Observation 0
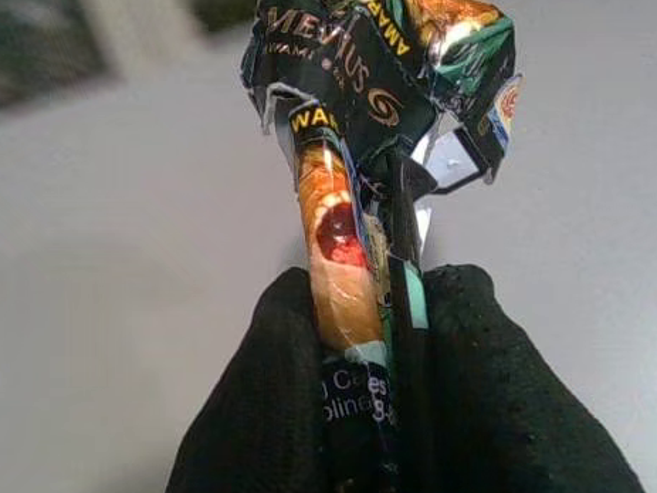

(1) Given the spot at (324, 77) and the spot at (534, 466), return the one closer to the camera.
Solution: spot at (534, 466)
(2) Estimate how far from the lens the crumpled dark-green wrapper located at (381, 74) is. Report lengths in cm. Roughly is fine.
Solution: 11
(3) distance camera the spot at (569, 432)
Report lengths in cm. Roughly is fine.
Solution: 6
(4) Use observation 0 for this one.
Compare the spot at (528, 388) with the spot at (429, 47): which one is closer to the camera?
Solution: spot at (528, 388)
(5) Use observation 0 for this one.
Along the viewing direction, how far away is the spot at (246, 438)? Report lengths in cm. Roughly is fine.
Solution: 6
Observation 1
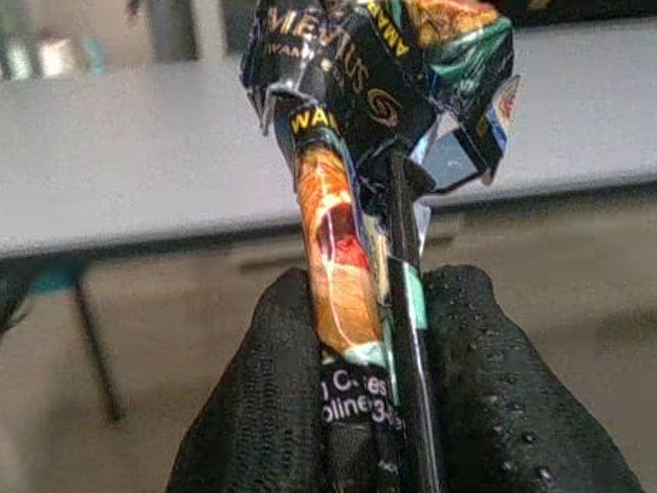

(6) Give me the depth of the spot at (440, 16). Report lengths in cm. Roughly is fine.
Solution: 13
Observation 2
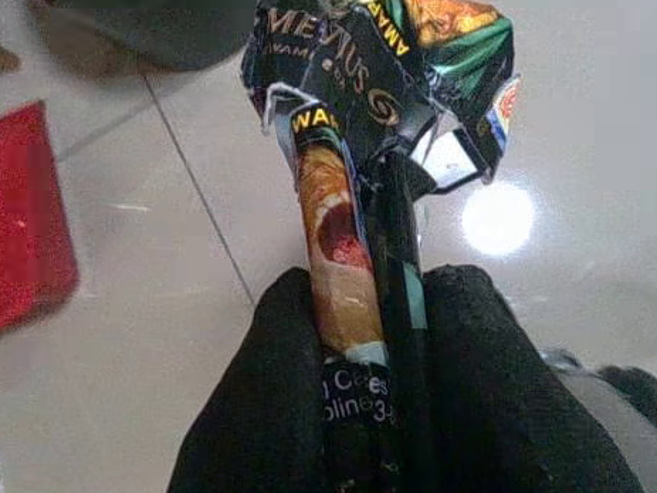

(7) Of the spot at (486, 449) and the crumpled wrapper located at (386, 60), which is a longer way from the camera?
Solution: crumpled wrapper located at (386, 60)
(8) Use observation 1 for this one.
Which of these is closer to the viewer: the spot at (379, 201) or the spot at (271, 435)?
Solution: spot at (271, 435)
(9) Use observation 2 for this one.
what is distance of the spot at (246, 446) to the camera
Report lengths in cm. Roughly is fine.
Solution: 6
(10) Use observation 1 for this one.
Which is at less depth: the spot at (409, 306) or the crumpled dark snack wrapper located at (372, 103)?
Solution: spot at (409, 306)
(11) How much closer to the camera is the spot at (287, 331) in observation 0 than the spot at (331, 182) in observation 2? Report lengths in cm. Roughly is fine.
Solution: 2
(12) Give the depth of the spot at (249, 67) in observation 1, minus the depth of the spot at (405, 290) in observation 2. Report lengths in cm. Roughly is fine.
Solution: 4
